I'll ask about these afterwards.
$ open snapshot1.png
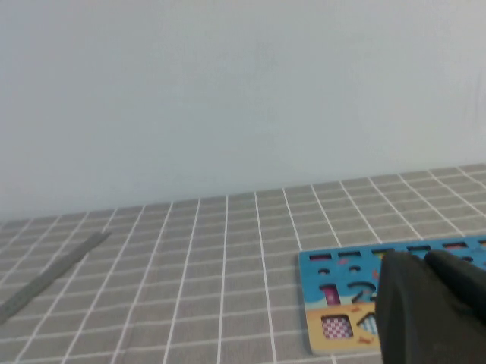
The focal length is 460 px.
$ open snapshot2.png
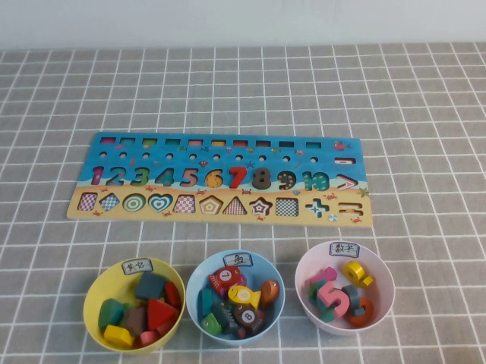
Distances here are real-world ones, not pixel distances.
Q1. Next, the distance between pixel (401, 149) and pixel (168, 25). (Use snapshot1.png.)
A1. In the real scene, pixel (401, 149) and pixel (168, 25) are separated by 0.418 m, point to point.

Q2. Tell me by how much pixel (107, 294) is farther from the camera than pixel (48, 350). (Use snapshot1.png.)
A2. The depth offset of pixel (107, 294) relative to pixel (48, 350) is 0.085 m.

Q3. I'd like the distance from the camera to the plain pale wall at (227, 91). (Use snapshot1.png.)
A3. Seen from the camera, the plain pale wall at (227, 91) lies at a depth of 0.727 m.

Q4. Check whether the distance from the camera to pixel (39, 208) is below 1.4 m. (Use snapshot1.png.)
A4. Yes.

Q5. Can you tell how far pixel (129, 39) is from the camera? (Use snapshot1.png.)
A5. In camera coordinates, pixel (129, 39) has a depth of 0.697 m.

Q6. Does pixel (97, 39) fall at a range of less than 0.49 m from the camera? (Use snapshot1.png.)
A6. No.

